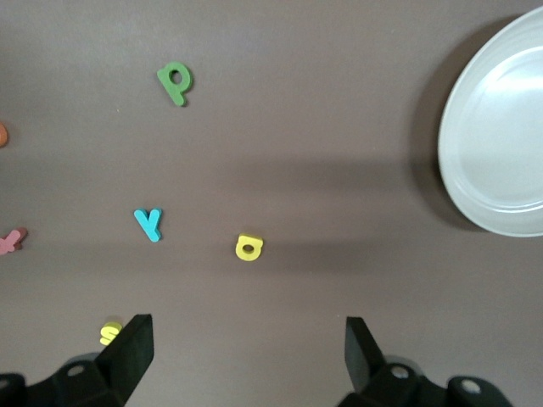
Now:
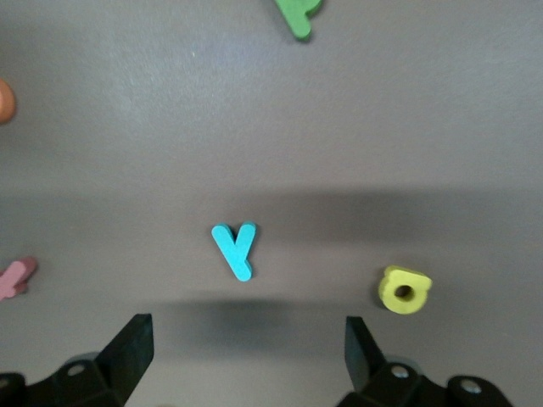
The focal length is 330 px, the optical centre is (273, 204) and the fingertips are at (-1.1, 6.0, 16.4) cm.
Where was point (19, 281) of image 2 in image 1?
[17, 241]
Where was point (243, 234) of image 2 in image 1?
[153, 214]
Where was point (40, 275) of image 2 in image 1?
[29, 238]
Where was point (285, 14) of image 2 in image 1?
[169, 93]
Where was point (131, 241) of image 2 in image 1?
[85, 218]
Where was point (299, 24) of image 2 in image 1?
[177, 98]
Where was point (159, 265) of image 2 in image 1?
[103, 232]
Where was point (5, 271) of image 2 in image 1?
[7, 236]
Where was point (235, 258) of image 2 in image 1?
[148, 229]
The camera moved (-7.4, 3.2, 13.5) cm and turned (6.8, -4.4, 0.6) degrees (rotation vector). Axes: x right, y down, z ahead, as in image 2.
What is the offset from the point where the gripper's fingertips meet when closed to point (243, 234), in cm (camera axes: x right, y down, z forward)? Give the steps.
Same point in image 1: (153, 214)
Lens distortion: small
Without the rotation = (153, 214) rotated by (-6.8, 4.4, -0.6) degrees = (180, 254)
Disparity in x = 180 - 243 = -63 px
Pixels from centre = 180 - 273 = -93 px
Depth = (focal length · move right - pixels from centre · move ahead) / disparity = (330 · (-7.4) - (-93) · 13.5) / (-63) = (-2442 - (-1255.5)) / (-63) = -1186.5 / (-63) = 18.8 cm
Right of the camera = (x - centre x) · depth / focal length = (243 - 273) · 18.8 / 330 = -1.7 cm
Down from the camera = (y - centre y) · depth / focal length = (234 - 204) · 18.8 / 330 = 1.7 cm
From the fingertips = (right, down, depth) - fingertips = (-1.7, 1.7, 18.8) - (-1.1, 6.0, 16.4) = (-0.6, -4.3, 2.4) cm
Between the fingers? no
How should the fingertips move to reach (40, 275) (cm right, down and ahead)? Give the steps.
Same point in image 1: (29, 238)
Lens distortion: small, but there's too little parallax to triangulate reliably
Depth ≈ 19.5 cm
Right of the camera ≈ -14.0 cm
Down from the camera ≈ 4.2 cm
From the fingertips = (right, down, depth) - fingertips = (-14.0, 4.2, 19.5) - (-1.1, 6.0, 16.4) = (-12.9, -1.8, 3.1) cm
Between the fingers? no
